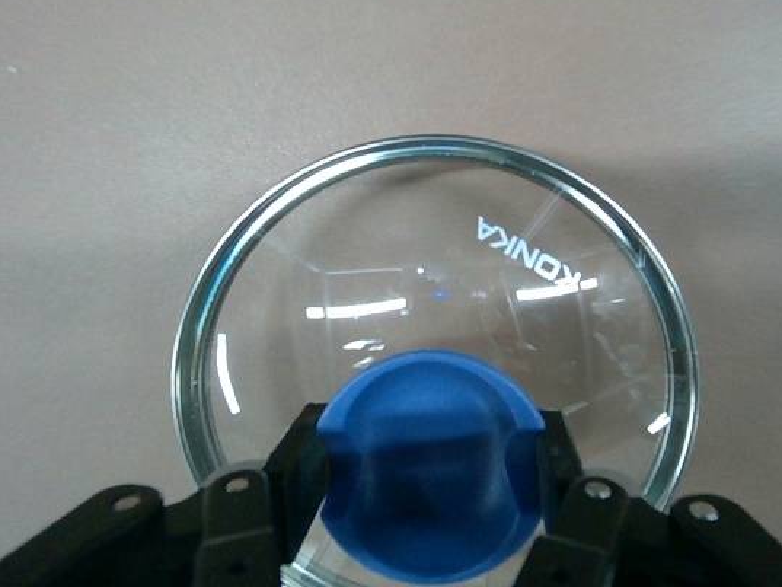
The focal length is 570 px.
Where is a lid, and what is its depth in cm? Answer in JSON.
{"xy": [450, 243], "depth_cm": 21.7}
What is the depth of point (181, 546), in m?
0.104
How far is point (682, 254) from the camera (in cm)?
23.1
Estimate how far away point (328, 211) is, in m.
0.218
